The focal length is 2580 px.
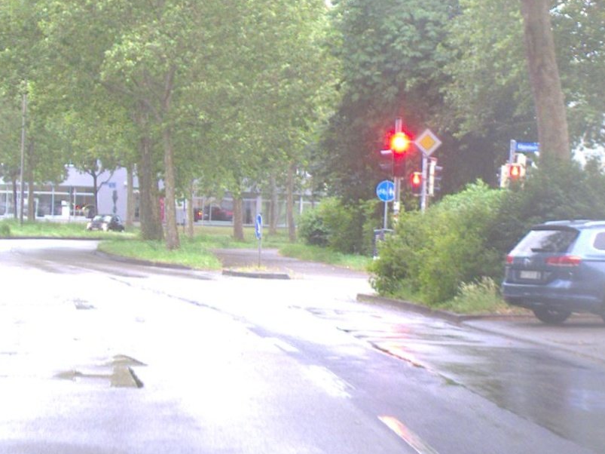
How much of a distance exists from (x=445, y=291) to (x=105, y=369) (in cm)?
1809

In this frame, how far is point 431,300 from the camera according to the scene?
141ft

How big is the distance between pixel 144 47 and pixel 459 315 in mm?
42272

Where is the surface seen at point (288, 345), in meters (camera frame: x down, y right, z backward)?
(1.21, -0.14, -26.62)

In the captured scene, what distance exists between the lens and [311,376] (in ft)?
71.5

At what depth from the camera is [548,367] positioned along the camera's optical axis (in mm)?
35399

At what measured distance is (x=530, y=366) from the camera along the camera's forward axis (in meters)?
35.4

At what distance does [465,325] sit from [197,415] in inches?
727

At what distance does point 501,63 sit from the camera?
79814 mm

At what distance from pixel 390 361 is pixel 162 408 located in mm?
6629

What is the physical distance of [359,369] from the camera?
23020mm

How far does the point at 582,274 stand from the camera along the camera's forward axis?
115ft

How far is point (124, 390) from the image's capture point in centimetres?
1996

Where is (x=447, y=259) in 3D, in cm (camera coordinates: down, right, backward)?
(51, 225, -4028)

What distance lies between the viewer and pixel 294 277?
6201cm

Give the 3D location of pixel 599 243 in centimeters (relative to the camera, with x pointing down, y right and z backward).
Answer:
(22, 405, -3523)

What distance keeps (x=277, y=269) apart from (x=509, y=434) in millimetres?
46084

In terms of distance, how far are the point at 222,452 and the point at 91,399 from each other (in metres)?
4.21
